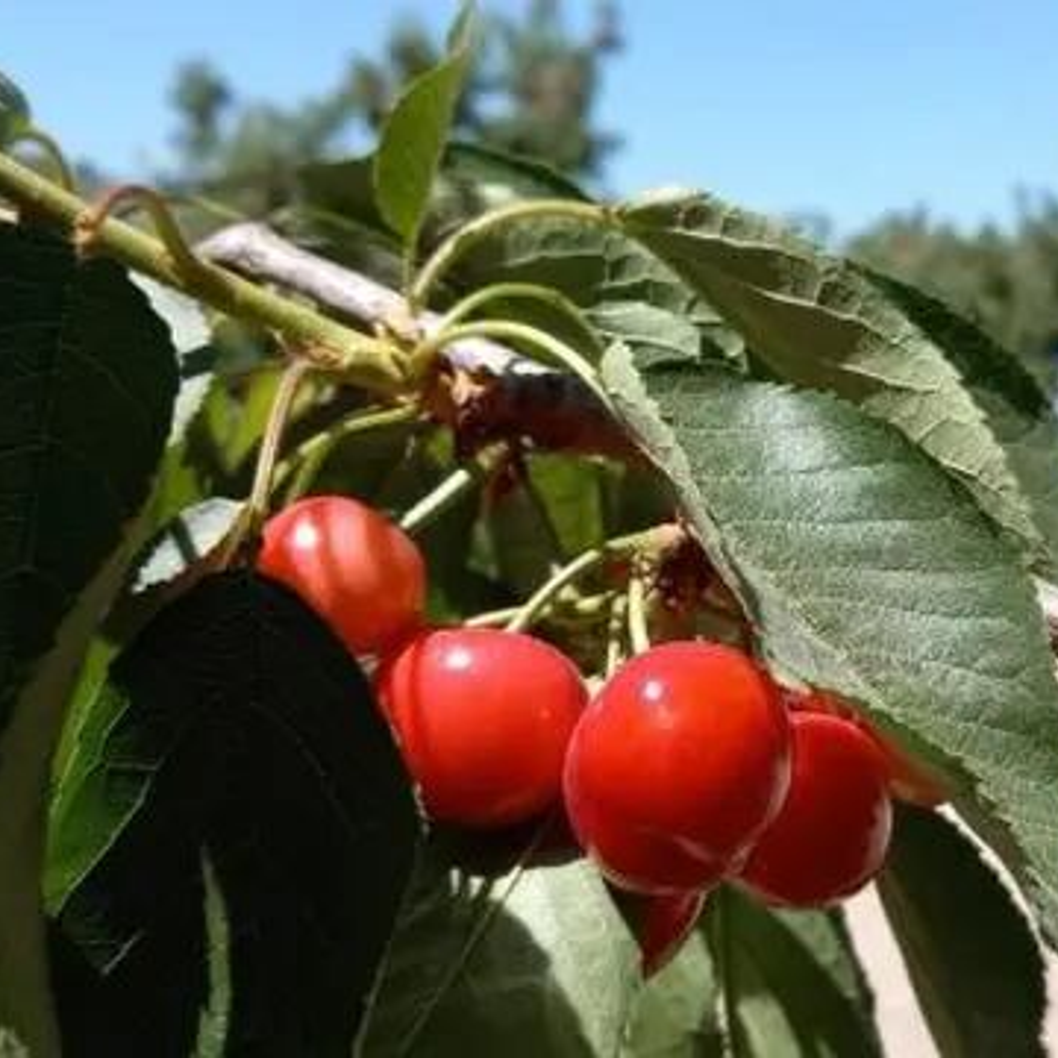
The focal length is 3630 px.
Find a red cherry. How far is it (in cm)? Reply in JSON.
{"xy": [677, 768], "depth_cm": 34.6}
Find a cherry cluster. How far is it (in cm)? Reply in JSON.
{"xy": [606, 750], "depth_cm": 35.0}
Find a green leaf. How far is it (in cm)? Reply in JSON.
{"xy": [891, 615], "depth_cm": 34.5}
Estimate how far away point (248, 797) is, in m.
0.339
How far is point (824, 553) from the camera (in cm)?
34.8
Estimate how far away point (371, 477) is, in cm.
43.4
